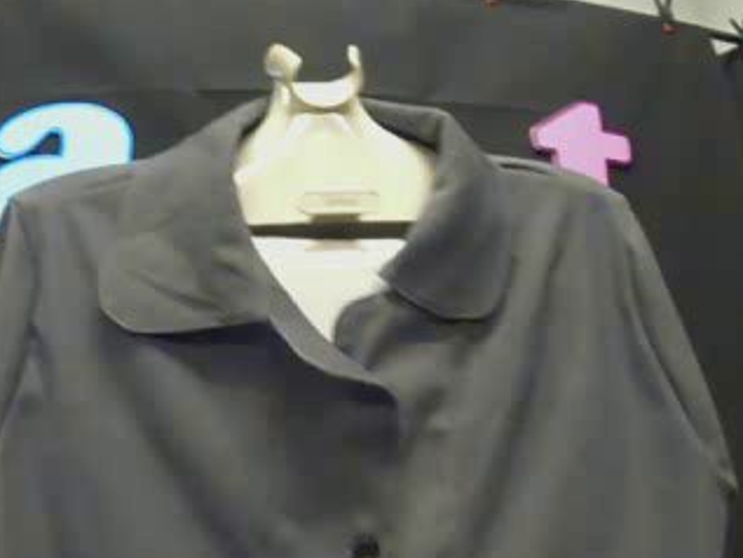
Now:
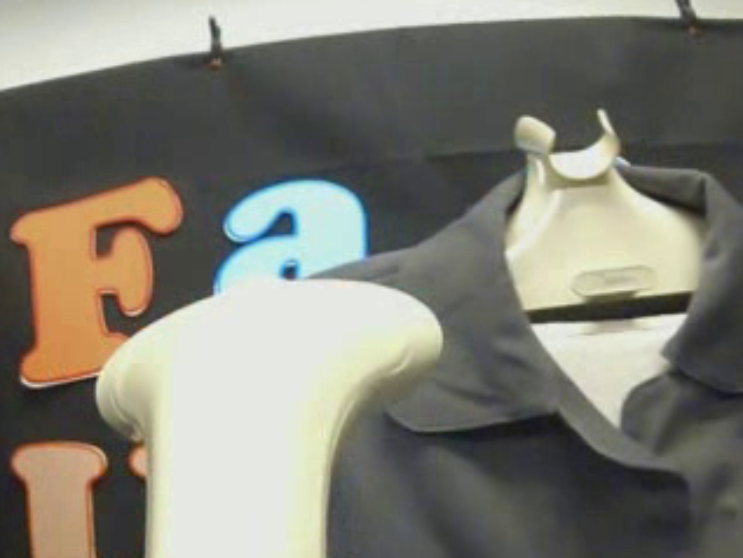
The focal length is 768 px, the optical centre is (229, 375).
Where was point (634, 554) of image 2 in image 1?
[341, 466]
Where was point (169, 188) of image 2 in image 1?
out of view
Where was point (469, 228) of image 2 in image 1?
[203, 142]
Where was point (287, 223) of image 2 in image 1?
[54, 143]
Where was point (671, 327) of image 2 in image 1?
[391, 250]
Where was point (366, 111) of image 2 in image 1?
[149, 42]
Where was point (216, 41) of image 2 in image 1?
out of view
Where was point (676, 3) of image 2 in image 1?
out of view
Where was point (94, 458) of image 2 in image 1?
out of view
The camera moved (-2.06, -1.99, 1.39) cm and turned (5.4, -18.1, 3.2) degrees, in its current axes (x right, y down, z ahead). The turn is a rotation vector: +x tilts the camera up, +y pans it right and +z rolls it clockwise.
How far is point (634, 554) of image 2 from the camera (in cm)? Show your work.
In image 1: (341, 466)
Lens distortion: too large to triangulate
Depth by eye ≈ 32.7 cm
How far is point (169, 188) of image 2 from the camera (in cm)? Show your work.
In image 1: out of view, so can't triangulate
Depth by eye ≈ 114.2 cm
